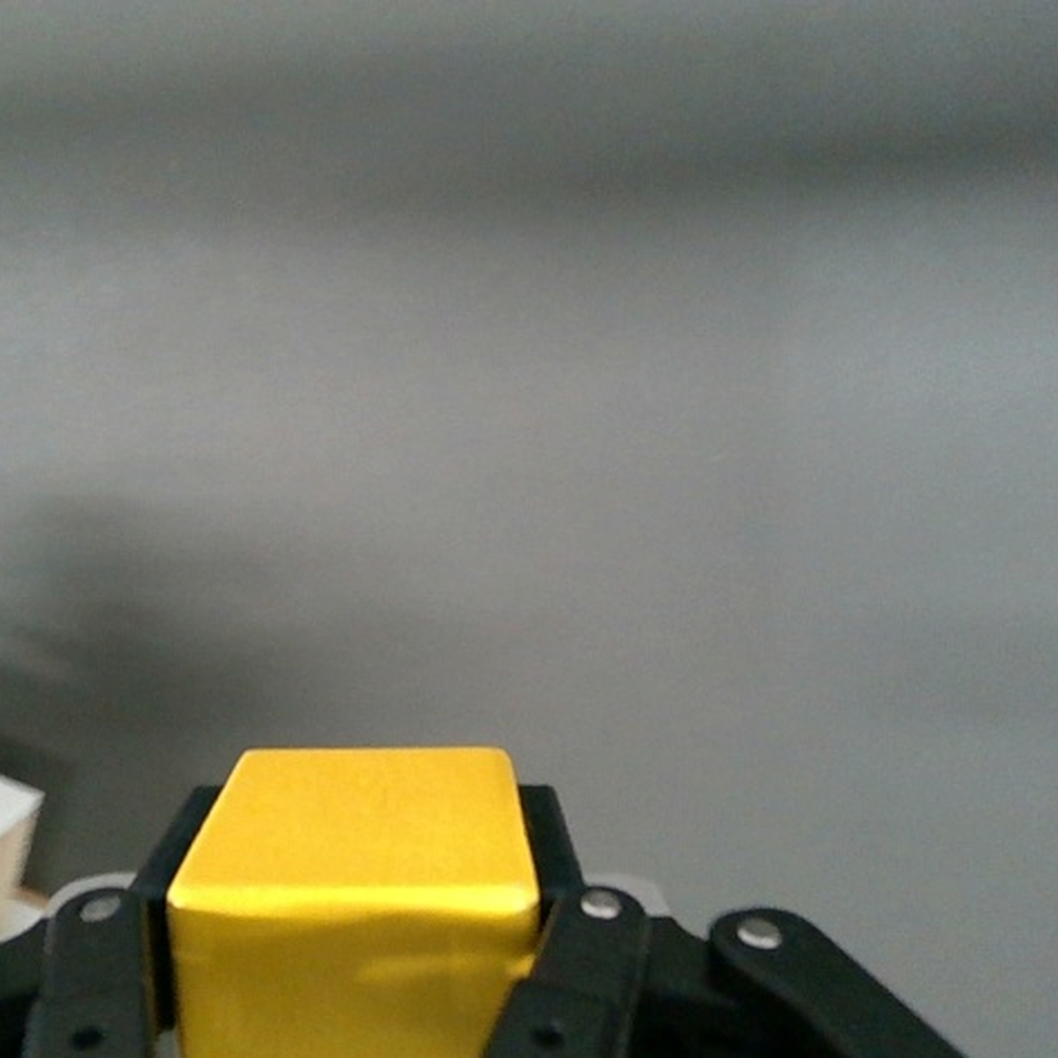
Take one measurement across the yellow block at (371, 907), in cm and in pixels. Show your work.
Actual span ≈ 4.7 cm
Opposite edges: (168, 907), (540, 907)
Span in pixels = 540 - 168 = 372 px
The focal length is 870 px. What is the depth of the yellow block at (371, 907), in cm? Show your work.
Distance = focal length × actual span / span in pixels = 870 × 4.7 / 372 = 11.0 cm
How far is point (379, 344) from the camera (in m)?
0.508
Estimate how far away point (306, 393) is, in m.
0.522
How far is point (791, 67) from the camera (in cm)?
44.4
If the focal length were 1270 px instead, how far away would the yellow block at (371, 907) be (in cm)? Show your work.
Distance = focal length × actual span / span in pixels = 1270 × 4.7 / 372 = 16.0 cm
